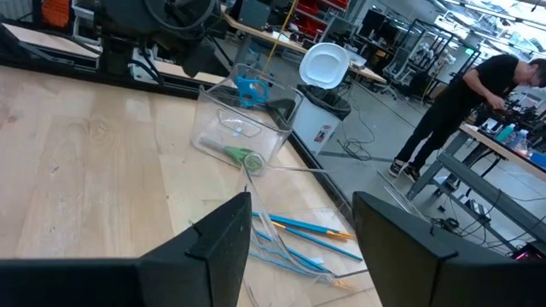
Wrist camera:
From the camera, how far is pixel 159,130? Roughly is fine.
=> Roughly 20 inches.
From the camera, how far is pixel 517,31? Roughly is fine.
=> Roughly 165 inches.
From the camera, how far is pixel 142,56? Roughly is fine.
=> Roughly 24 inches.
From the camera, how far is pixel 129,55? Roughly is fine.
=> Roughly 21 inches.
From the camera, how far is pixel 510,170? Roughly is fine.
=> Roughly 110 inches.
